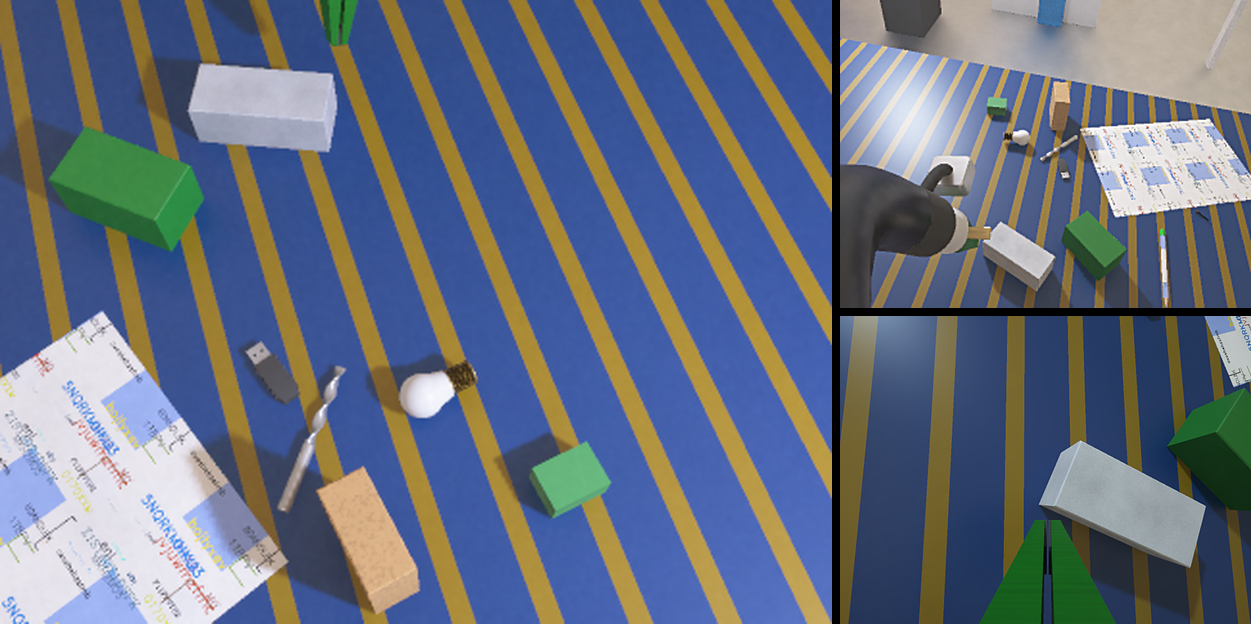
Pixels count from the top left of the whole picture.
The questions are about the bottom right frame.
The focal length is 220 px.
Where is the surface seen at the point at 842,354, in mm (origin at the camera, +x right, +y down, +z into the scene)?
(-124, -70, 136)

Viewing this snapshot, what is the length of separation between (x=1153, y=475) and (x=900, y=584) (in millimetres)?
189

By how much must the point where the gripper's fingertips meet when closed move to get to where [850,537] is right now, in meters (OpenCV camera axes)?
(-0.110, 0.010, 0.026)

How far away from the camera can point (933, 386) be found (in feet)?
0.480

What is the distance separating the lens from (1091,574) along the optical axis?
15.7 centimetres

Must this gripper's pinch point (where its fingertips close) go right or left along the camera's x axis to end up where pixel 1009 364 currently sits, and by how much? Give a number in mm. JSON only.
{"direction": "left", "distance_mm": 27}

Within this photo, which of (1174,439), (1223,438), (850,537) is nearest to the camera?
(850,537)

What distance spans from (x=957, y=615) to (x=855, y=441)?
0.394 feet

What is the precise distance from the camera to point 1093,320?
0.184m

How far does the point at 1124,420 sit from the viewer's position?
0.179 metres

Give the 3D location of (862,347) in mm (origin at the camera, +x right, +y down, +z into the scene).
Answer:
(-114, -76, 139)

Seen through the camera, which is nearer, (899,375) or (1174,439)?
(899,375)

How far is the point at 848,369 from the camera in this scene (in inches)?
5.34

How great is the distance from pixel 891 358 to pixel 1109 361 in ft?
0.517

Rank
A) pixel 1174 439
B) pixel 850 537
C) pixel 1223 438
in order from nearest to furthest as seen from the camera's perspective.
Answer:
1. pixel 850 537
2. pixel 1223 438
3. pixel 1174 439

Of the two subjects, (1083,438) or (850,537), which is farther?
(1083,438)

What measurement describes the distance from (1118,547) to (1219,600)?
0.101 m

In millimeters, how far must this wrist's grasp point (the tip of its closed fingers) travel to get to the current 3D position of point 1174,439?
144

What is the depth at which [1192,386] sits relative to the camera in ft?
0.662

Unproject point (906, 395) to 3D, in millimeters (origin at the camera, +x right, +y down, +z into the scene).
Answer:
(-89, -48, 142)

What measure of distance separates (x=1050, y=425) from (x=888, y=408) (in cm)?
10.5

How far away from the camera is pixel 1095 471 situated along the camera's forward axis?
12.6 cm

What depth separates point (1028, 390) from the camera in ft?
0.533

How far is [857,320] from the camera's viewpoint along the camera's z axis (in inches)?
5.51

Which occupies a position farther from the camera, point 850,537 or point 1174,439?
point 1174,439

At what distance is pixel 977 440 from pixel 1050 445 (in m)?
0.051
